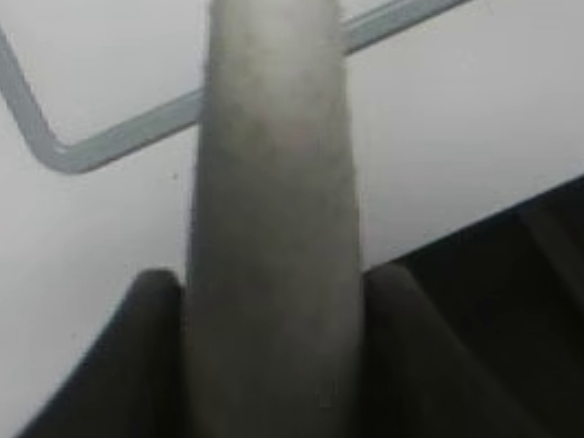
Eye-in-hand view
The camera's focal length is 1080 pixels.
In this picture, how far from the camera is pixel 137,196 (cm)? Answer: Estimated at 31.7 centimeters.
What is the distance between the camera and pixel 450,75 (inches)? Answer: Looks like 12.2 inches.
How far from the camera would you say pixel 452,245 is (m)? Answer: I'd estimate 0.320 meters.
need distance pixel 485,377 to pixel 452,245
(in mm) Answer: Looks like 226 millimeters.
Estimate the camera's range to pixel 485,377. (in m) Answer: It's about 0.096 meters away.
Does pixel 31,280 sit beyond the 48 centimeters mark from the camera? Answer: no
